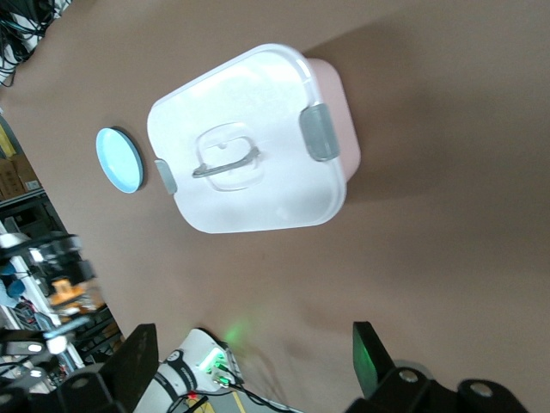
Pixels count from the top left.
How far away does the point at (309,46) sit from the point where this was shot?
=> roughly 51.2 cm
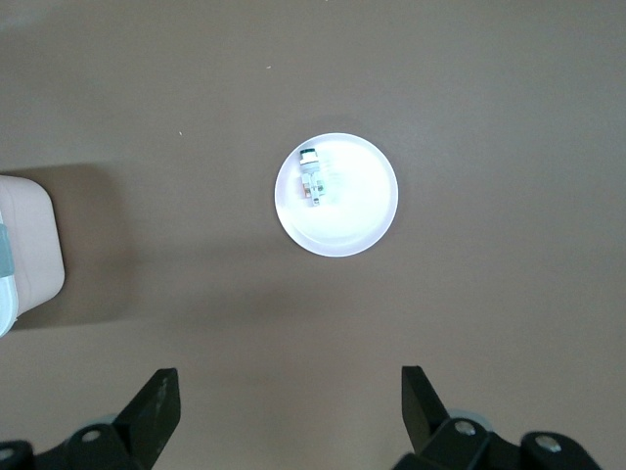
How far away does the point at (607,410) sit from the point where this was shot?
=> roughly 60.3 cm
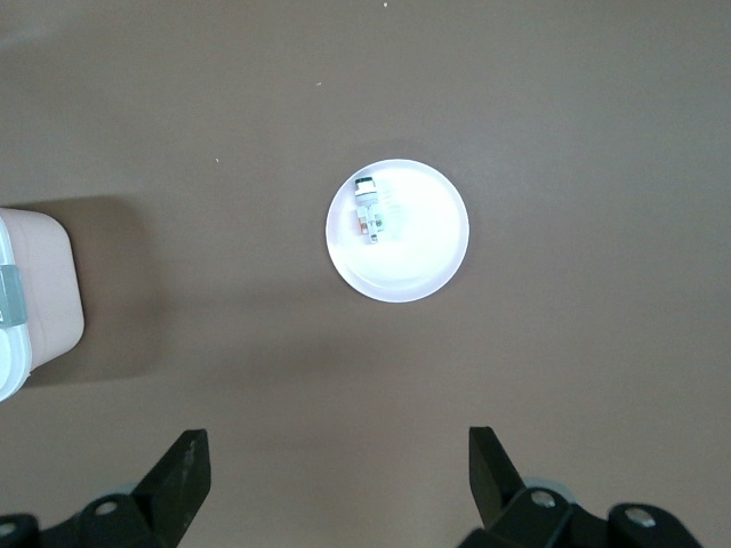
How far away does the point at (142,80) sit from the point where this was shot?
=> roughly 58.0 cm
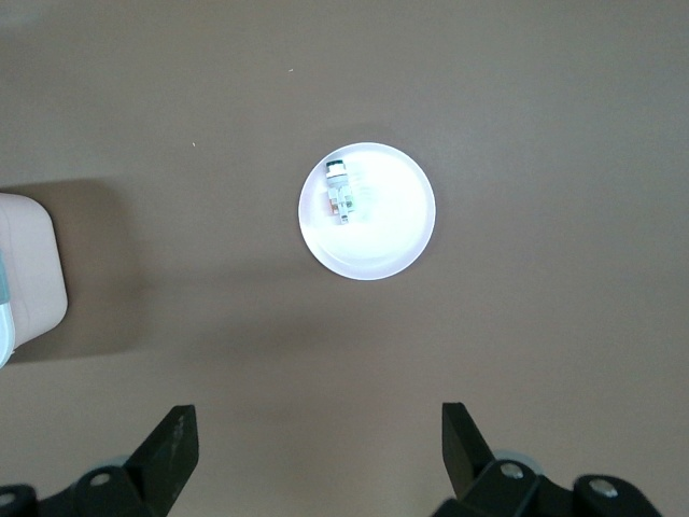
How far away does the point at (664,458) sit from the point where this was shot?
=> roughly 60.3 cm
